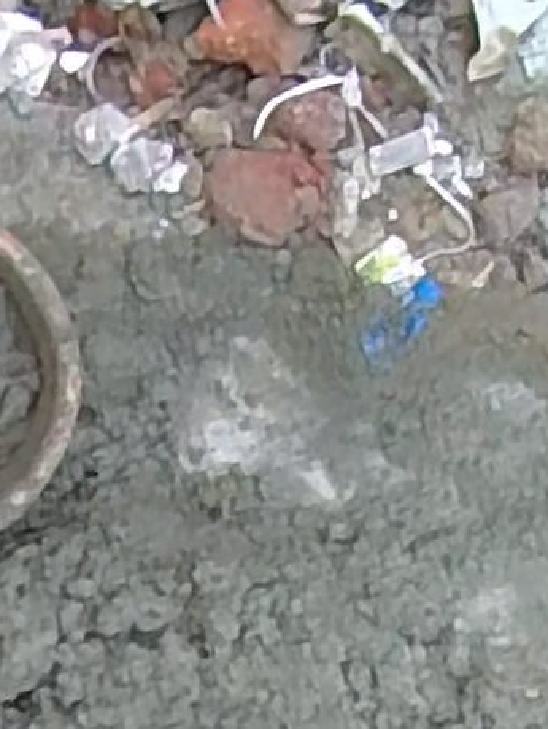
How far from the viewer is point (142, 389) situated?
3.561 feet

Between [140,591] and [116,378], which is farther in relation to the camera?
[116,378]

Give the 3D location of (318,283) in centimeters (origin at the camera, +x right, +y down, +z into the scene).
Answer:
(4.0, -7.3, 108.6)

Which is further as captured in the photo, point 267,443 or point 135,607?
point 267,443

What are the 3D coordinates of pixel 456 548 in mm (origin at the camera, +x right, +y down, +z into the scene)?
(156, 157, 1054)

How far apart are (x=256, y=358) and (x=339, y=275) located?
0.10 m

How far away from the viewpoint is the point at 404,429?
3.528ft

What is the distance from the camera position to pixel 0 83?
112.2 cm

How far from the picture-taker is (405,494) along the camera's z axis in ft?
3.51

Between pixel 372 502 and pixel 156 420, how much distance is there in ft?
0.67

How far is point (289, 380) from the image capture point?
43.08 inches

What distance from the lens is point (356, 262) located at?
1079 millimetres

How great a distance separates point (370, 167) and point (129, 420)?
30.7cm

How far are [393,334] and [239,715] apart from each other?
1.132 ft

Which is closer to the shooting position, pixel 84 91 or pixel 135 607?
pixel 135 607

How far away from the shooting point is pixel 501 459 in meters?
1.06

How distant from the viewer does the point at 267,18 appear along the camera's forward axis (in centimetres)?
104.9

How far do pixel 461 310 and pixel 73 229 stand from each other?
356mm

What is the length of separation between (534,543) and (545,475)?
5.9cm

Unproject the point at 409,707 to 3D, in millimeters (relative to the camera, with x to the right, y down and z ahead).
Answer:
(108, 274, 991)

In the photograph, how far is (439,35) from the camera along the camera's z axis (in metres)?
1.03
